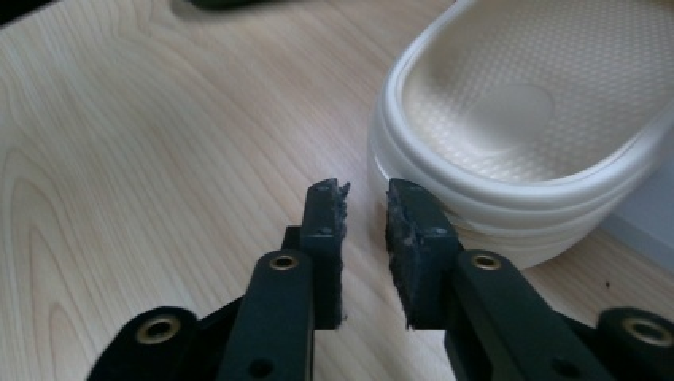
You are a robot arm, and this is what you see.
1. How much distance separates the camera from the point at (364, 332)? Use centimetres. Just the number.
13.2
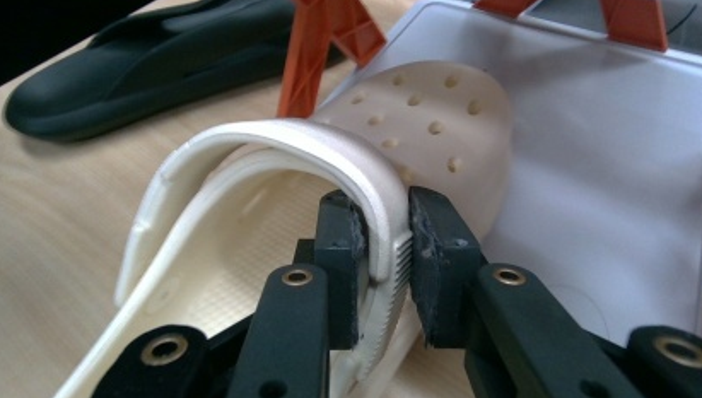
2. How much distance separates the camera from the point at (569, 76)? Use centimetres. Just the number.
26.3
